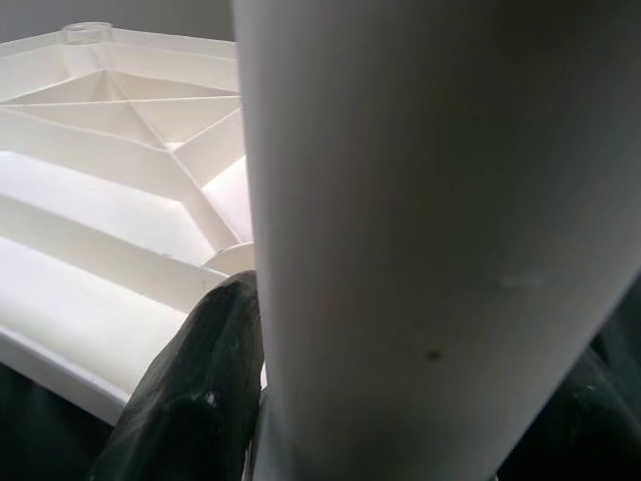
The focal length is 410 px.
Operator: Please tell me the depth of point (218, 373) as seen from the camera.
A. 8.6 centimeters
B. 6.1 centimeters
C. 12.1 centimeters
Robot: B
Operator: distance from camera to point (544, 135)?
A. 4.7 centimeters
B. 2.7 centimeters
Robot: A
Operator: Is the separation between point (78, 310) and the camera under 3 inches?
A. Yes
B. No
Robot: B
